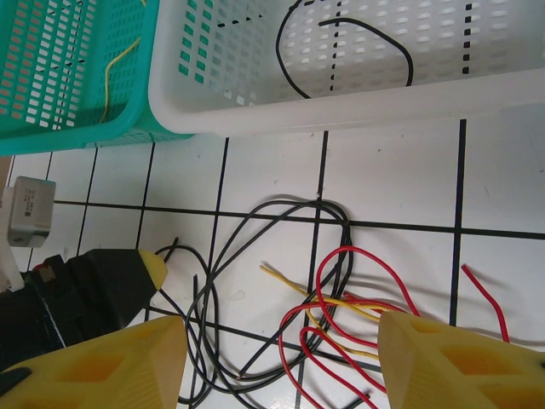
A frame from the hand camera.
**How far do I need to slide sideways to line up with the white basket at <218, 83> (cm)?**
left: 4.5 centimeters

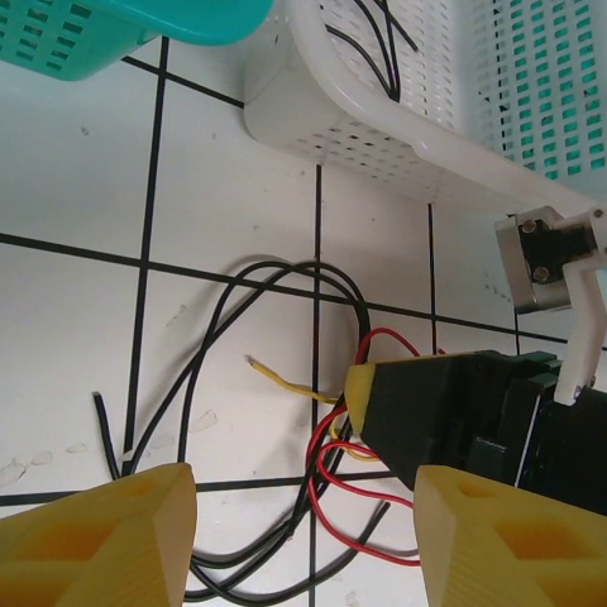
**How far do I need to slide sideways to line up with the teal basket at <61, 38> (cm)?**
left: 8.5 centimeters

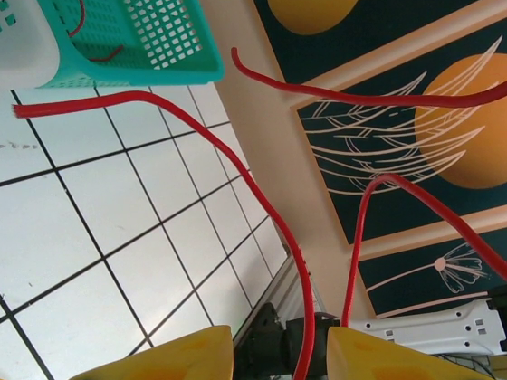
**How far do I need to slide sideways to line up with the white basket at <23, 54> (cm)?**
left: 18.0 centimeters

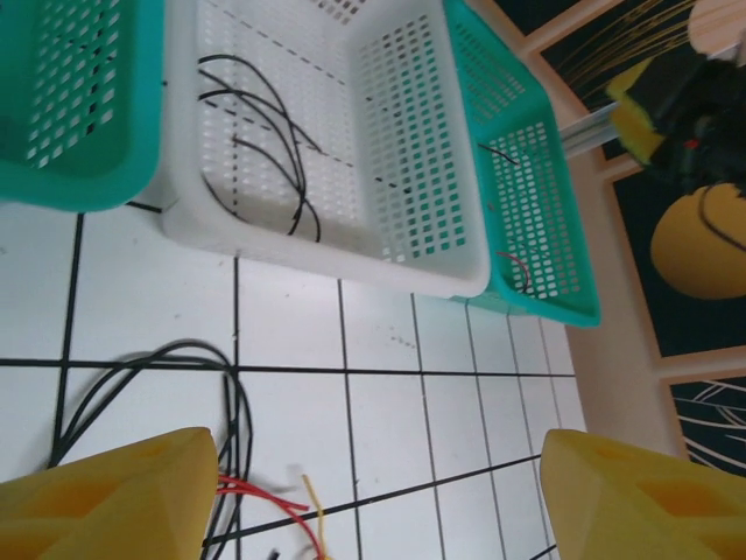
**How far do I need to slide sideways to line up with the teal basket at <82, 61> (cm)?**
left: 14.4 centimeters

